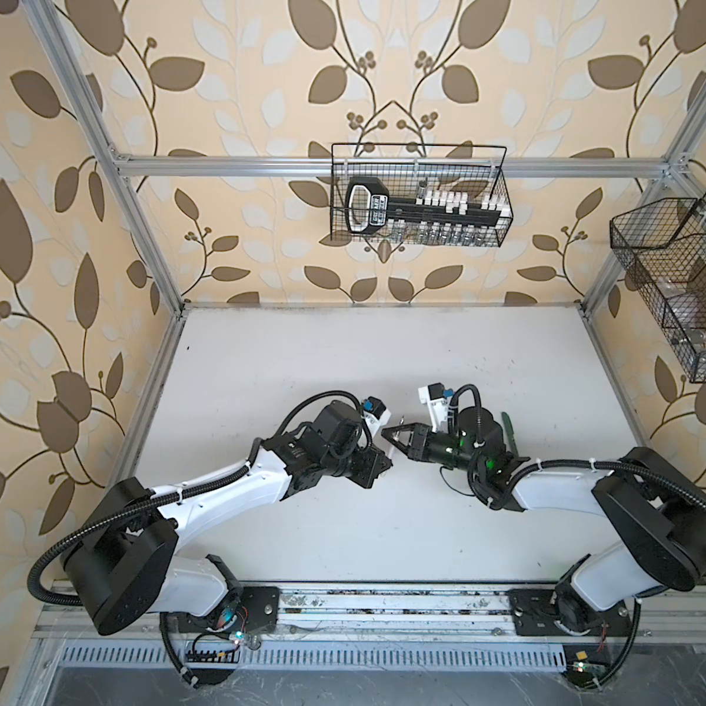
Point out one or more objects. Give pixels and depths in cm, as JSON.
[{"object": "aluminium base rail", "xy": [323, 628], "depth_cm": 73.8}, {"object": "black tool in basket", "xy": [369, 209], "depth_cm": 85.4}]
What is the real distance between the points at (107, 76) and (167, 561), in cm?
87.2
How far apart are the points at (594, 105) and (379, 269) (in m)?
0.58
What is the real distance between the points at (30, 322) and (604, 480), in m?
0.89
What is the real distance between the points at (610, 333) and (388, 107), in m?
0.84
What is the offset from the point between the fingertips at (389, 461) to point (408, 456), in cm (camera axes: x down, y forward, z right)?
-2.4, -6.0, 2.9
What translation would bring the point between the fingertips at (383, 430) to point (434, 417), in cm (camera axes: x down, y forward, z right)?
-3.4, -5.6, 9.0
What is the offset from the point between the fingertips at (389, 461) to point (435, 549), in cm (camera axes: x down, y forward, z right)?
16.5, -0.5, 8.7
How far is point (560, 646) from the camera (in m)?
0.72
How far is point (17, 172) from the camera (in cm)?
70.1
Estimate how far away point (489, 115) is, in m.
0.87
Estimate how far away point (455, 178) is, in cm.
94.1
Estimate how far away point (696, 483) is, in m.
0.88
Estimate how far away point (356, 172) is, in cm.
92.7
